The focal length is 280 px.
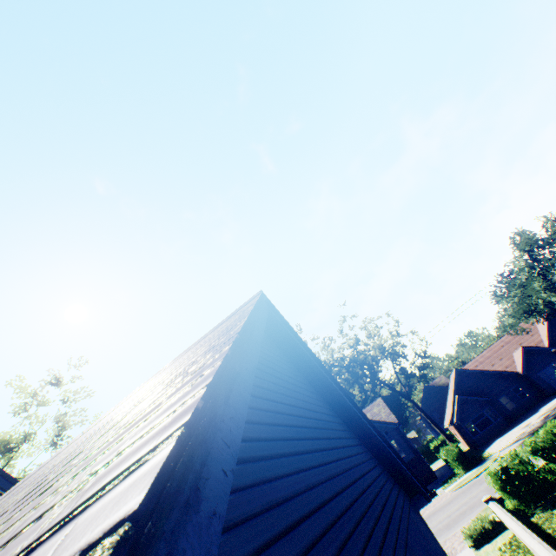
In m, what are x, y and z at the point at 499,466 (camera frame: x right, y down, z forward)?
(10.12, 8.61, 12.73)

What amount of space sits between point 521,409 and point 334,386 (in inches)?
1633

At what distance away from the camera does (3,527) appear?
1909 millimetres

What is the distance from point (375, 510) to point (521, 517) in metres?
14.3

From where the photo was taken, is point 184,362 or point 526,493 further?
point 526,493

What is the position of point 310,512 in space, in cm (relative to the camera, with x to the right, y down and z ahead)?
(28, 199, 237)

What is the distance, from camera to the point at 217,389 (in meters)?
1.34

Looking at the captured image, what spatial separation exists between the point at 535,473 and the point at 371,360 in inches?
728

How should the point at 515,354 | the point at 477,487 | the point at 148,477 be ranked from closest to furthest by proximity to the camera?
the point at 148,477 → the point at 477,487 → the point at 515,354

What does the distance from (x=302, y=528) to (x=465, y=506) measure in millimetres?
23981

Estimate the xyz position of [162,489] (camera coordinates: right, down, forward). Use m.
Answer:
(-0.30, 0.55, 0.73)

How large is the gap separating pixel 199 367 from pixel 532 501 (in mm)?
17371

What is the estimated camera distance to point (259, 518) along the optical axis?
177cm

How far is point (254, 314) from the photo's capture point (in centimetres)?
335

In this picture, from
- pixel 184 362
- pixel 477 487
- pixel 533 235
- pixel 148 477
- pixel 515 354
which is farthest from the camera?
pixel 515 354

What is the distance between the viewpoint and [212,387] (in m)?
1.30

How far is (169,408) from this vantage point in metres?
1.44

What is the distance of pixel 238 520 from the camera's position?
160cm

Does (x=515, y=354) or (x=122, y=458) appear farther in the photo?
(x=515, y=354)

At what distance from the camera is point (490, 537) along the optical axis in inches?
489

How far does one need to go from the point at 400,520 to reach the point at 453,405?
129 feet

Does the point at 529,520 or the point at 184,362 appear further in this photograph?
the point at 529,520

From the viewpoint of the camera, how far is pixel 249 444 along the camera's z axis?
7.45 feet
